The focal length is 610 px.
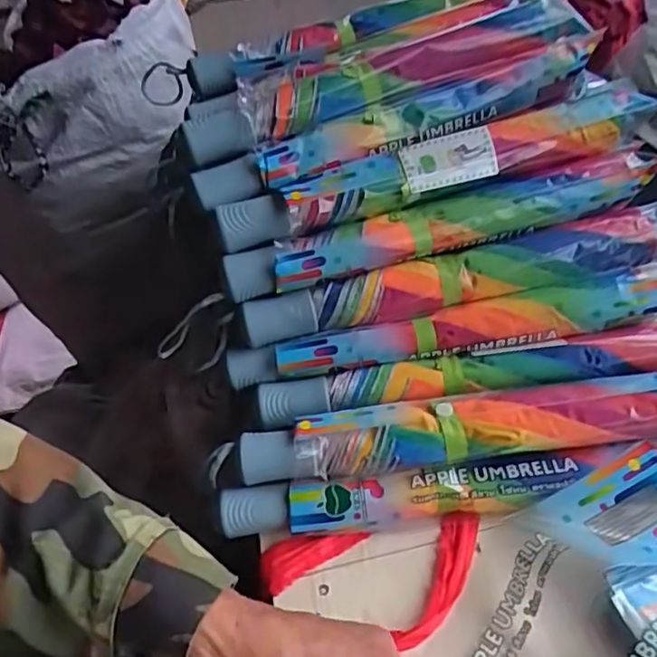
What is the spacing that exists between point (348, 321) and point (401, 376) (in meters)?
0.059

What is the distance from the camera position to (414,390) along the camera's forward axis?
47.4 cm

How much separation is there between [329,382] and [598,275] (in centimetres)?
23.7

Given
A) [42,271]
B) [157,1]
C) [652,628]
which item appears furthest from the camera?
[42,271]

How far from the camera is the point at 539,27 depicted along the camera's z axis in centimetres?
53.6

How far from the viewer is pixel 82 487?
0.359m

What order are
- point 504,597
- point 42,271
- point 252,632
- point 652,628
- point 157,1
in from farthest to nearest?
point 42,271, point 157,1, point 504,597, point 652,628, point 252,632

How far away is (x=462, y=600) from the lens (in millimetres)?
410

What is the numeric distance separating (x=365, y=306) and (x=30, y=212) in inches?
23.66

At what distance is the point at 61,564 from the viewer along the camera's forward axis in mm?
319

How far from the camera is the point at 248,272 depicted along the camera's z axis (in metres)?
0.471

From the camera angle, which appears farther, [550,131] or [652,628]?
[550,131]

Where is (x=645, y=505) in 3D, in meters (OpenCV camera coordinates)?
(0.223, 0.124, 0.426)

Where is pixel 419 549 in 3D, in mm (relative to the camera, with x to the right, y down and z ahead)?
(66, 162, 443)

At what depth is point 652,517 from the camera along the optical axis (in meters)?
0.421

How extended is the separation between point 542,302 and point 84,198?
2.120ft

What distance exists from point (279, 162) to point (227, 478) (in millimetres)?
247

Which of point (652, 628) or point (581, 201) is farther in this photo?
point (581, 201)

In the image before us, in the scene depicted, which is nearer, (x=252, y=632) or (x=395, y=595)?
(x=252, y=632)

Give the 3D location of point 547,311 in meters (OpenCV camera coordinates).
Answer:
(0.172, -0.013, 0.478)

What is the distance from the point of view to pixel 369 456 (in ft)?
1.409

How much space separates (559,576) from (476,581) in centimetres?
5.5

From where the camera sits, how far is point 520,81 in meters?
0.524
